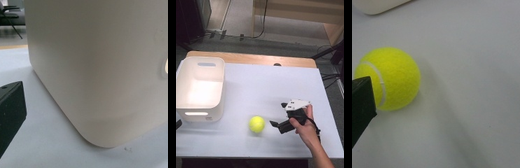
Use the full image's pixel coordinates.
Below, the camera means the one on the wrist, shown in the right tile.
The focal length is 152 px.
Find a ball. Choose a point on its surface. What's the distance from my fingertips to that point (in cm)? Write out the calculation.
Where the fingertips would meet: at (450, 95), depth ≈ 11.2 cm
Ball: at (390, 77), depth ≈ 13.5 cm
Ahead = object depth - fingertip depth = 13.5 - 11.2 = 2.3 cm
Right of the fingertips ≈ -5.2 cm
Down from the fingertips ≈ -1.5 cm
Distance = sqrt(ahead^2 + right^2 + down^2) = sqrt(2.3^2 + (-5.2)^2 + (-1.5)^2) = 5.9 cm
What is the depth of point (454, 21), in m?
0.261
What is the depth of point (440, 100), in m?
0.186
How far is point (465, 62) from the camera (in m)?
0.214
